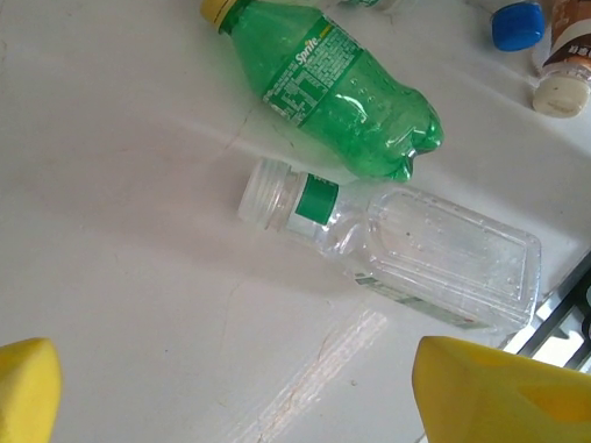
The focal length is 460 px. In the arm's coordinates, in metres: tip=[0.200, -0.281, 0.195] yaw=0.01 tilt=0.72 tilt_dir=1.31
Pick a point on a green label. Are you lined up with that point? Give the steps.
Green label: pixel (317, 199)
Where the gripper would land, going straight down: (168, 324)
Error right in the image ≈ 0.076 m
Error up in the image ≈ 0.066 m
Image right, in the arm's axes = (cos(yaw), sin(yaw)) = (cos(0.01), sin(0.01)) = (1.000, 0.010)
Image up, in the arm's axes = (-sin(yaw), cos(yaw)) = (-0.010, 1.000)
Move = error right × image right + error up × image up = 0.076 × (1.000, 0.010) + 0.066 × (-0.010, 1.000) = (0.075, 0.067) m
Target = tip + move = (0.200, -0.281) + (0.075, 0.067) = (0.275, -0.214) m
Distance to move = √(0.075² + 0.067²) = 0.101 m
Lined up (within 0.02 m)? 0.101 ≥ 0.02, so no
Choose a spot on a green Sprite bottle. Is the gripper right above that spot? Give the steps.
Green Sprite bottle: pixel (344, 92)
Where the gripper would land, going straight down: (168, 324)
Error right in the image ≈ 0.090 m
Error up in the image ≈ 0.124 m
Image right, in the arm's axes = (cos(yaw), sin(yaw)) = (cos(0.01), sin(0.01)) = (1.000, 0.010)
Image up, in the arm's axes = (-sin(yaw), cos(yaw)) = (-0.010, 1.000)
Move = error right × image right + error up × image up = 0.090 × (1.000, 0.010) + 0.124 × (-0.010, 1.000) = (0.089, 0.125) m
Target = tip + move = (0.200, -0.281) + (0.089, 0.125) = (0.289, -0.156) m
Distance to move = √(0.089² + 0.125²) = 0.153 m
Lined up (within 0.02 m)? 0.153 ≥ 0.02, so no
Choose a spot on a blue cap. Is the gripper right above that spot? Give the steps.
Blue cap: pixel (519, 26)
Where the gripper would land, going straight down: (168, 324)
Error right in the image ≈ 0.234 m
Error up in the image ≈ 0.195 m
Image right, in the arm's axes = (cos(yaw), sin(yaw)) = (cos(0.01), sin(0.01)) = (1.000, 0.010)
Image up, in the arm's axes = (-sin(yaw), cos(yaw)) = (-0.010, 1.000)
Move = error right × image right + error up × image up = 0.234 × (1.000, 0.010) + 0.195 × (-0.010, 1.000) = (0.232, 0.197) m
Target = tip + move = (0.200, -0.281) + (0.232, 0.197) = (0.432, -0.084) m
Distance to move = √(0.232² + 0.197²) = 0.304 m
Lined up (within 0.02 m)? 0.304 ≥ 0.02, so no
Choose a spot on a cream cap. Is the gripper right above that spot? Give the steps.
Cream cap: pixel (564, 92)
Where the gripper would land, going straight down: (168, 324)
Error right in the image ≈ 0.281 m
Error up in the image ≈ 0.156 m
Image right, in the arm's axes = (cos(yaw), sin(yaw)) = (cos(0.01), sin(0.01)) = (1.000, 0.010)
Image up, in the arm's axes = (-sin(yaw), cos(yaw)) = (-0.010, 1.000)
Move = error right × image right + error up × image up = 0.281 × (1.000, 0.010) + 0.156 × (-0.010, 1.000) = (0.279, 0.159) m
Target = tip + move = (0.200, -0.281) + (0.279, 0.159) = (0.479, -0.122) m
Distance to move = √(0.279² + 0.159²) = 0.321 m
Lined up (within 0.02 m)? 0.321 ≥ 0.02, so no
